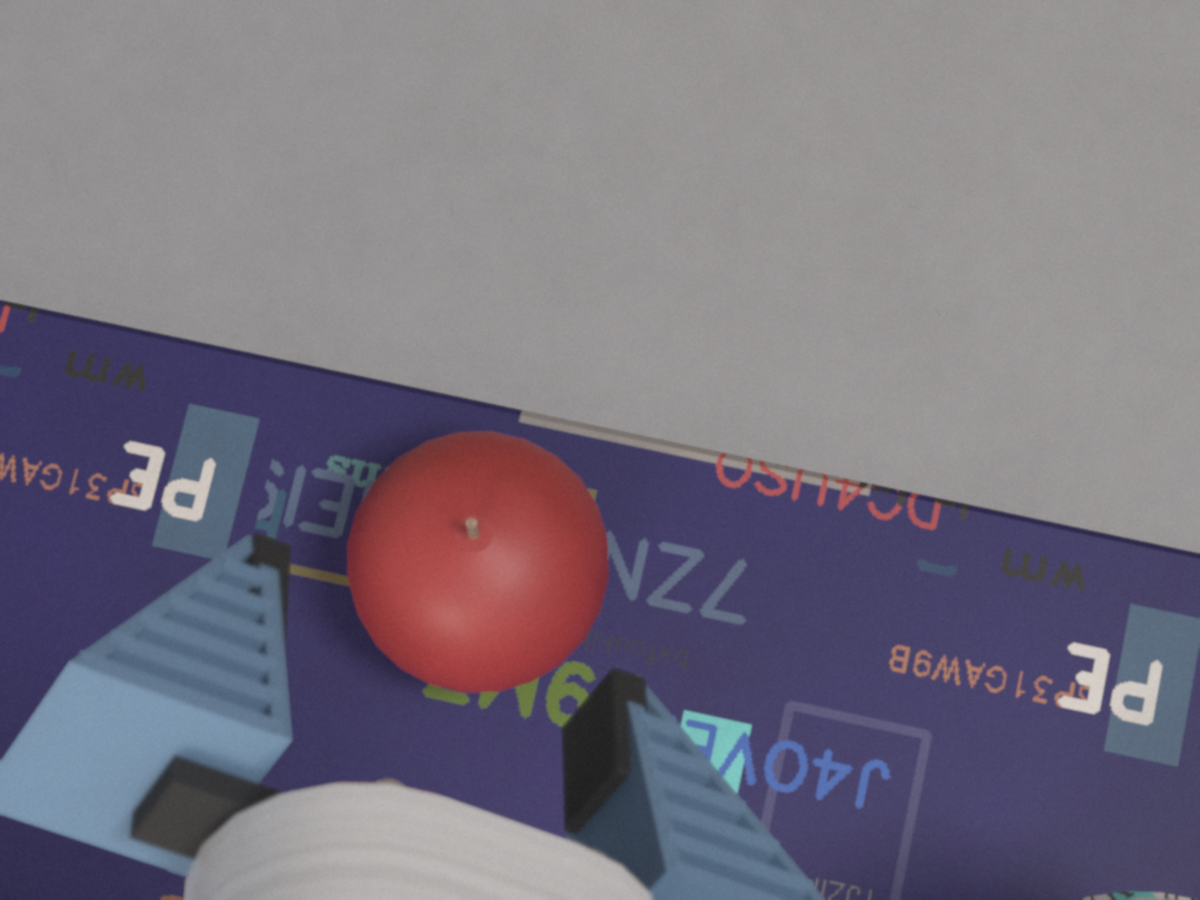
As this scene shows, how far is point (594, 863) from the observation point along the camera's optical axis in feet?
1.548

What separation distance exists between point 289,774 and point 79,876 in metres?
0.056

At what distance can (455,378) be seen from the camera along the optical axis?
5.819 feet

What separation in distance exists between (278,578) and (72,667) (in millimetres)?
54

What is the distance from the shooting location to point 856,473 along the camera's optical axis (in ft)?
5.771

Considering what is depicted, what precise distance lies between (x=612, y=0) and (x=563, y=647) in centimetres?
112.1

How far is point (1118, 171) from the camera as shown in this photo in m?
1.803

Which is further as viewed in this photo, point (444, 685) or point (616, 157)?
point (616, 157)

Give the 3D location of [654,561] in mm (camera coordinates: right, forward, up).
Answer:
(13, 792, -27)

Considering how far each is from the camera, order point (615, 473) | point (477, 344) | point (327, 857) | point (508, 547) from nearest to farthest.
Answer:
point (327, 857) < point (508, 547) < point (615, 473) < point (477, 344)

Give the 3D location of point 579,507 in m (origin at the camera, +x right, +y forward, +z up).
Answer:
(-0.005, 0.748, -0.013)

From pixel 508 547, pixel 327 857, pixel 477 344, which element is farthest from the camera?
pixel 477 344

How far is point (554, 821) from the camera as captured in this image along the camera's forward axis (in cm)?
77.5

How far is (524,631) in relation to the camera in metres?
0.739

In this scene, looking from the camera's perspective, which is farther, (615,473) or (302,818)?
(615,473)

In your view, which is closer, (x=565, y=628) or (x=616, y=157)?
(x=565, y=628)

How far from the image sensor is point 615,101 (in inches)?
71.44

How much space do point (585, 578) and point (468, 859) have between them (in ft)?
0.949

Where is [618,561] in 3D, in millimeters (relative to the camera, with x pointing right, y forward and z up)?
(5, 792, -27)

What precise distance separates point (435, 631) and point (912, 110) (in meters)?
1.121

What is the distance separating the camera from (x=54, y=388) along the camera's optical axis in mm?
803

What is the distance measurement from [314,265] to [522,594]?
3.521 feet

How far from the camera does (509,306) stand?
1.784 m
